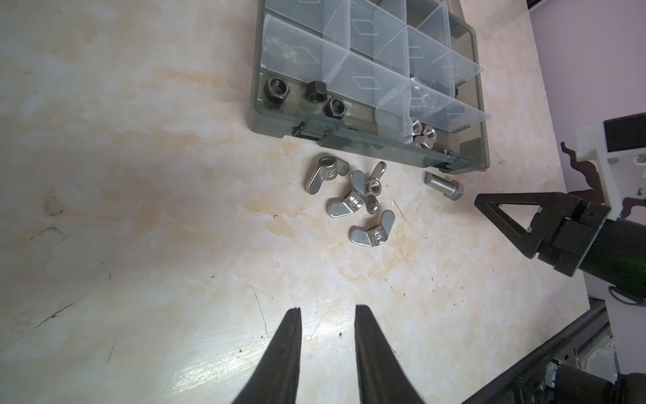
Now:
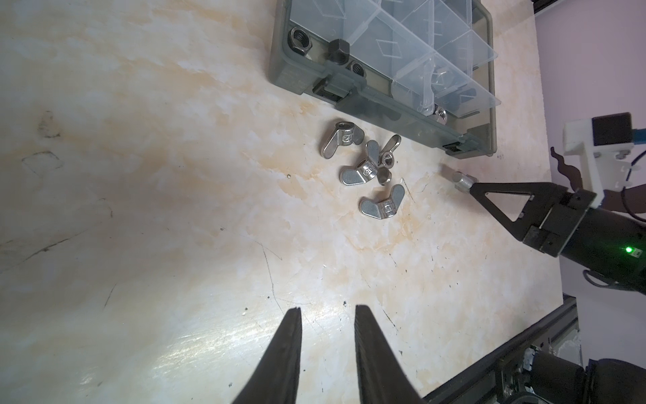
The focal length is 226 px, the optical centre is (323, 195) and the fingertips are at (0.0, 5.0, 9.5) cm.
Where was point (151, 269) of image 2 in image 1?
[148, 323]
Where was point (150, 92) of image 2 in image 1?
[140, 159]
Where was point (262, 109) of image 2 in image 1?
[246, 156]
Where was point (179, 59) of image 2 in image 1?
[165, 125]
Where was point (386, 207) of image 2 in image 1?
[376, 234]
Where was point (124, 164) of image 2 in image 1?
[120, 228]
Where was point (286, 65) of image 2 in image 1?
[260, 120]
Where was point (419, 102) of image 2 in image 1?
[400, 130]
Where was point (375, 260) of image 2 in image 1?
[370, 287]
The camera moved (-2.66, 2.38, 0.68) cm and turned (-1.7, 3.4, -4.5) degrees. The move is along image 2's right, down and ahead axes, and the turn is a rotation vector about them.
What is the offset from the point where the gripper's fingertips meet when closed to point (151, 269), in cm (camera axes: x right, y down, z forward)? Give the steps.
Same point in image 1: (148, 323)
Lens distortion: small, but non-square pixels can throw off triangulation
Depth: about 14.3 cm
Right of the camera: about -11.0 cm
Down from the camera: about 4.4 cm
From the fingertips = (right, down, depth) - fingertips = (-11.0, 4.4, 14.3) - (0.0, 5.0, 9.5) = (-11.0, -0.6, 4.8) cm
If I closed now, would that point be between the fingertips? no
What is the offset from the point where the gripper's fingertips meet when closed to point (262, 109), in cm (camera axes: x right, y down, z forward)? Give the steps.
Same point in image 1: (246, 156)
Lens distortion: small, but non-square pixels can throw off triangulation
Depth: about 18.8 cm
Right of the camera: about -5.1 cm
Down from the camera: about -6.8 cm
From the fingertips = (right, down, depth) - fingertips = (-5.1, -6.8, 18.8) - (0.0, 5.0, 9.5) = (-5.1, -11.8, 9.3) cm
If I closed now, would that point be between the fingertips? no
